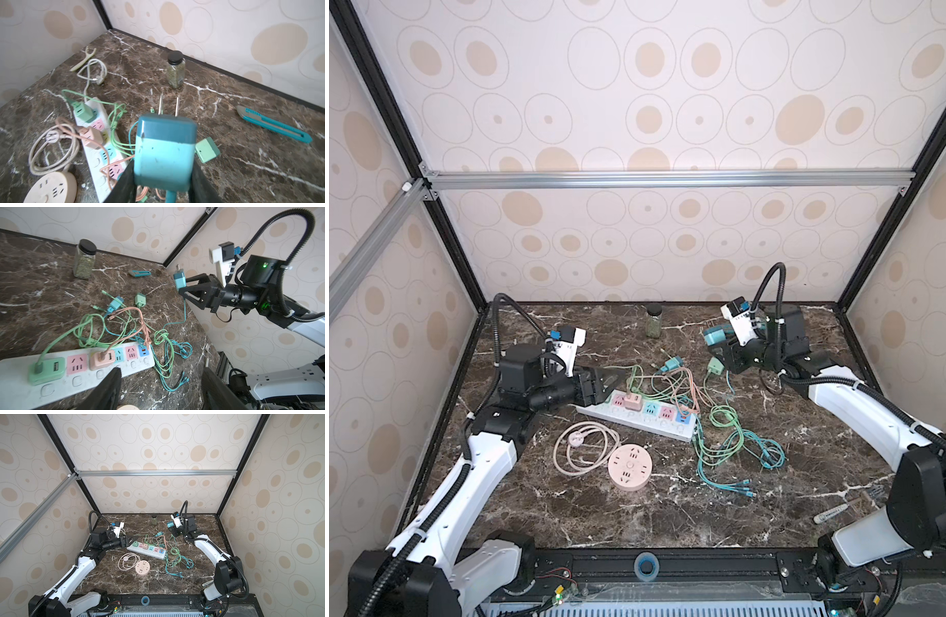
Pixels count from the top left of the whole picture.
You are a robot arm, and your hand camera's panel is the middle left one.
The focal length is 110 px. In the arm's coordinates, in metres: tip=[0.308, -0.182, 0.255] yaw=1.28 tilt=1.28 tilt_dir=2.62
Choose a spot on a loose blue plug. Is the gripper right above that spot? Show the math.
Loose blue plug: pixel (115, 304)
Spot straight below the gripper: (88, 402)
Error right in the image ≈ -0.017 m (measured parallel to the ground, though from here the point appears right of the landing spot)
Error up in the image ≈ 0.223 m
Image right, in the arm's axes = (cos(yaw), sin(yaw)) = (cos(1.28), sin(1.28)) = (0.287, 0.958)
Image up, in the arm's axes = (-sin(yaw), cos(yaw)) = (-0.958, 0.287)
Move = error right * image right + error up * image up = -0.017 * (0.287, 0.958) + 0.223 * (-0.958, 0.287) = (-0.219, 0.048) m
Target = tip + move = (0.308, -0.182) + (-0.219, 0.048) = (0.089, -0.134) m
Distance to move = sqrt((-0.219)^2 + 0.048^2) = 0.224 m
Lined up (within 0.02 m)? 0.224 >= 0.02, so no
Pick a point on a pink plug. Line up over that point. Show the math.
Pink plug: pixel (102, 359)
Spot straight below the gripper: (88, 402)
Error right in the image ≈ -0.017 m (measured parallel to the ground, though from here the point appears right of the landing spot)
Error up in the image ≈ 0.053 m
Image right, in the arm's axes = (cos(yaw), sin(yaw)) = (cos(1.28), sin(1.28)) = (0.287, 0.958)
Image up, in the arm's axes = (-sin(yaw), cos(yaw)) = (-0.958, 0.287)
Move = error right * image right + error up * image up = -0.017 * (0.287, 0.958) + 0.053 * (-0.958, 0.287) = (-0.056, -0.001) m
Target = tip + move = (0.308, -0.182) + (-0.056, -0.001) = (0.252, -0.183) m
Distance to move = sqrt((-0.056)^2 + (-0.001)^2) = 0.056 m
Lined up already (within 0.02 m)? 0.056 >= 0.02, so no
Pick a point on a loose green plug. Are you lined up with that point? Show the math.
Loose green plug: pixel (140, 299)
Spot straight below the gripper: (88, 402)
Error right in the image ≈ 0.069 m
Error up in the image ≈ 0.308 m
Image right, in the arm's axes = (cos(yaw), sin(yaw)) = (cos(1.28), sin(1.28)) = (0.287, 0.958)
Image up, in the arm's axes = (-sin(yaw), cos(yaw)) = (-0.958, 0.287)
Move = error right * image right + error up * image up = 0.069 * (0.287, 0.958) + 0.308 * (-0.958, 0.287) = (-0.275, 0.154) m
Target = tip + move = (0.308, -0.182) + (-0.275, 0.154) = (0.033, -0.028) m
Distance to move = sqrt((-0.275)^2 + 0.154^2) = 0.315 m
Lined up (within 0.02 m)? 0.315 >= 0.02, so no
